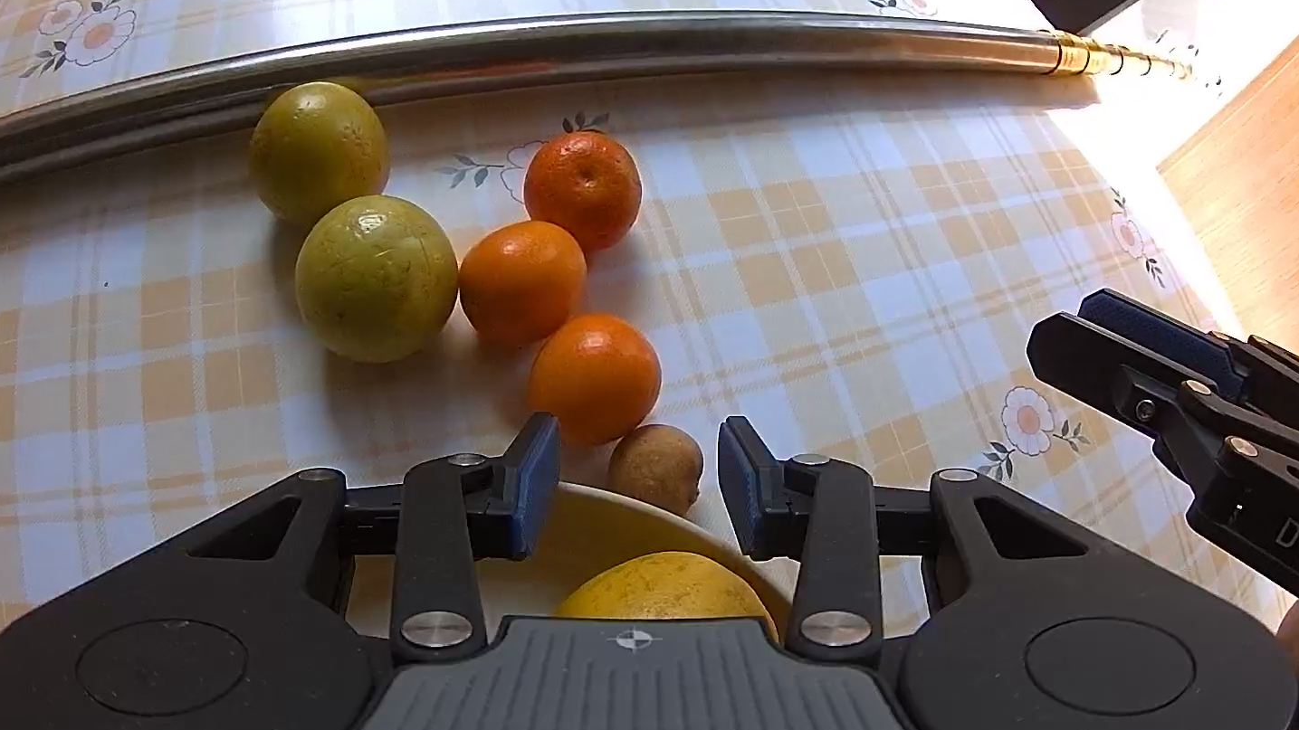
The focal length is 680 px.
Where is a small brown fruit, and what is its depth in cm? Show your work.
Pixel: (655, 464)
Opposite edges: (615, 448), (699, 479)
Span in the image = √((699 - 615)² + (479 - 448)²) = 90 px
True span ≈ 2.5 cm
Distance from the camera = focal length × true span / span in the image = 680 × 2.5 / 90 = 18.9 cm
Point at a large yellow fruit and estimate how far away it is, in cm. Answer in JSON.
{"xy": [650, 586], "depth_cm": 14.2}
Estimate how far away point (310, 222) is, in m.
0.200
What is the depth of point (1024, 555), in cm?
7.5
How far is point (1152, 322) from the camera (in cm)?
16.3
